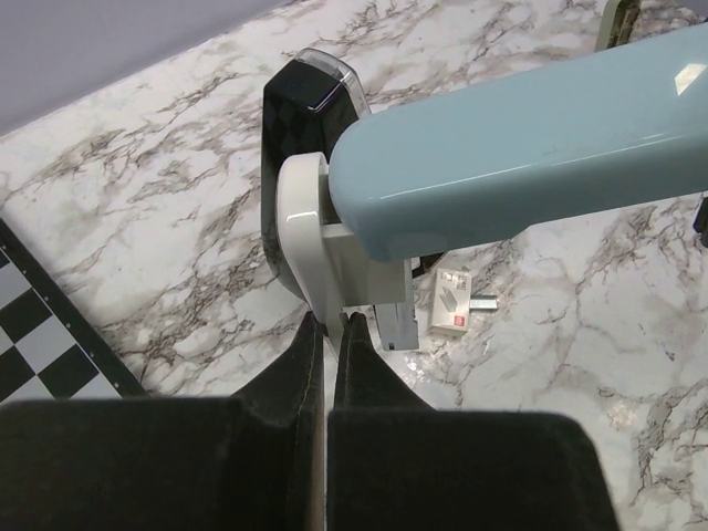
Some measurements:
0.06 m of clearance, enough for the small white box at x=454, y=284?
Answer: yes
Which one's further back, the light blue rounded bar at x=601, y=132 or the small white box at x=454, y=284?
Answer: the small white box
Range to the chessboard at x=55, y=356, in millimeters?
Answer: 343 mm
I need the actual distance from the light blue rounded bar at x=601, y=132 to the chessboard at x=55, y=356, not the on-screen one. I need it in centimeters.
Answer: 40.1 cm
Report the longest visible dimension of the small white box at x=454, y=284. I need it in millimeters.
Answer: 55 mm
